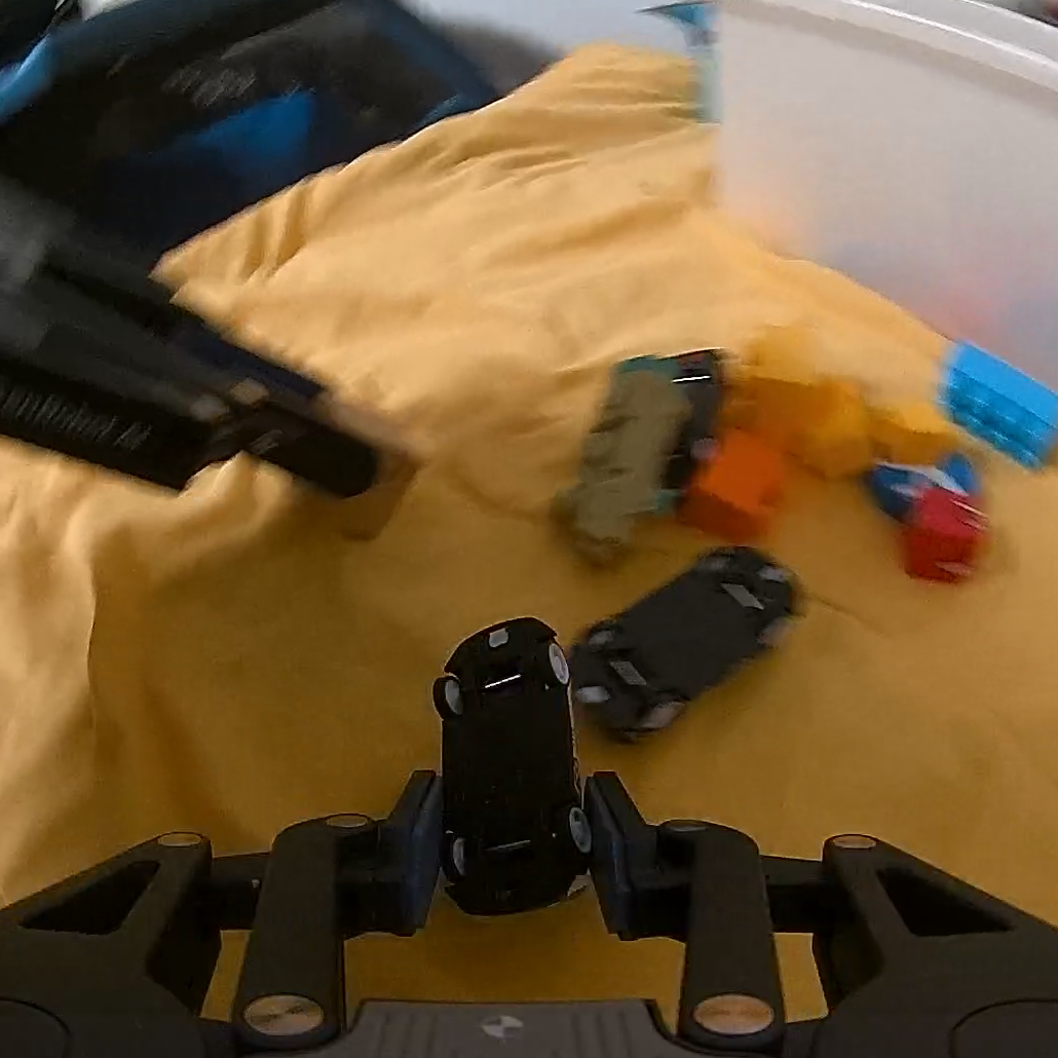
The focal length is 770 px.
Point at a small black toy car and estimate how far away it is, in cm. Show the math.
Position in the image: (512, 763)
Opposite edges: (439, 770), (578, 763)
Size in pixels = sqrt((578 - 439)^2 + (770 - 763)^2) = 139 px
Physical size: about 2.5 cm
Depth = focal length * physical size / size in pixels = 770 * 2.5 / 139 = 13.8 cm
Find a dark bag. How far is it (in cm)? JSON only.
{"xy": [277, 96], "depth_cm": 63.0}
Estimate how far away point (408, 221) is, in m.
0.37
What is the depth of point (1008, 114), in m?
0.19
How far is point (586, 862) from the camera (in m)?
0.13
